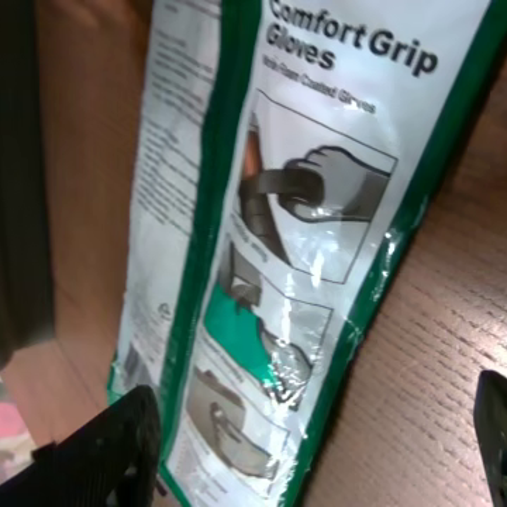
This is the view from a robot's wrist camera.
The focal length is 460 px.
<question>What distance is the package from the robot's fingertips?
A) 4.4 inches
B) 3.1 inches</question>
<answer>B</answer>
